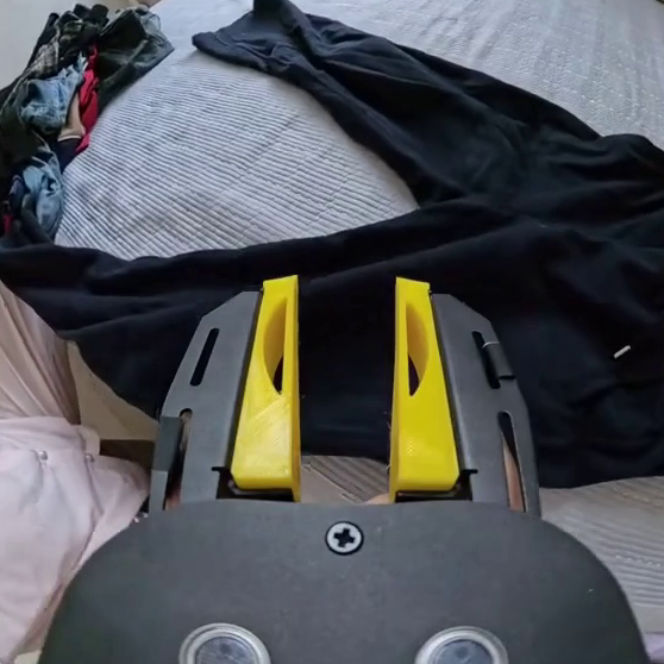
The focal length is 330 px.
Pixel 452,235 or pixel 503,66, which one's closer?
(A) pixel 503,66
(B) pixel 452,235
B
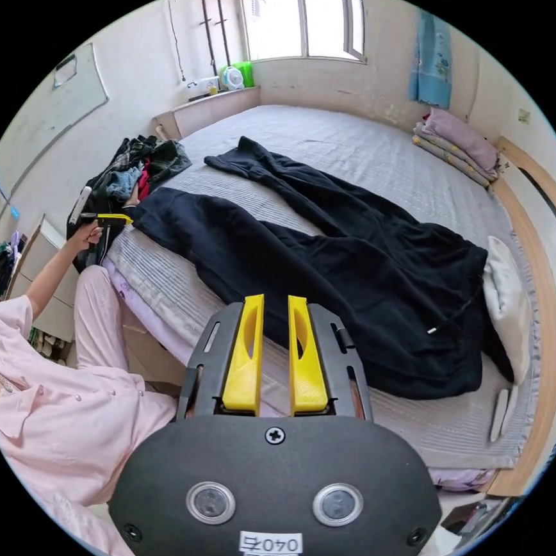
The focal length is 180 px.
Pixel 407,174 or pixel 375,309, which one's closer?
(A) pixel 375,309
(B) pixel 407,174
A
